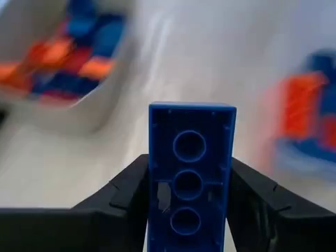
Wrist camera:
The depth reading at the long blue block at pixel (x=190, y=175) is 3 inches.
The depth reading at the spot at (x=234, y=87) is 12 inches.
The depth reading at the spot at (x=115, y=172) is 10 inches.
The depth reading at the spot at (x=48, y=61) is 11 inches.
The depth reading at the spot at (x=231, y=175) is 3 inches.
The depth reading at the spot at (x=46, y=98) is 10 inches.
